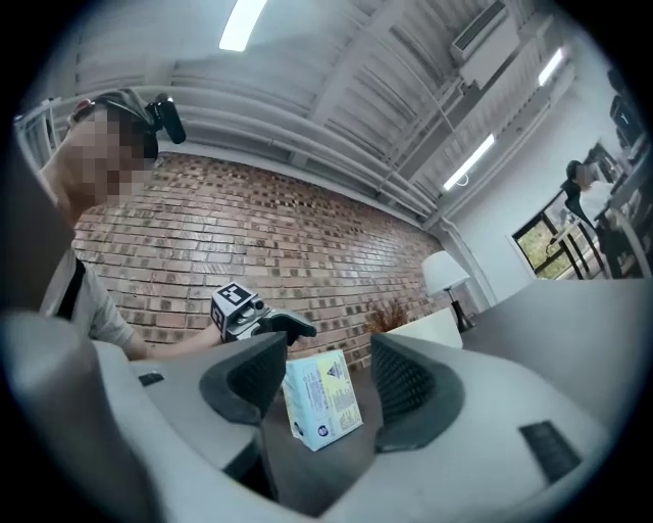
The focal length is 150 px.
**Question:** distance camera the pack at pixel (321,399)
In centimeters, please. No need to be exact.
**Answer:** about 17 cm

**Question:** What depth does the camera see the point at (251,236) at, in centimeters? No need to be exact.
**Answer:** about 81 cm

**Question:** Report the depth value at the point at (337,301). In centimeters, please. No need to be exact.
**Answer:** about 86 cm

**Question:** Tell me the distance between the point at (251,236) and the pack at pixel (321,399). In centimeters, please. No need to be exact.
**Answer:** about 84 cm

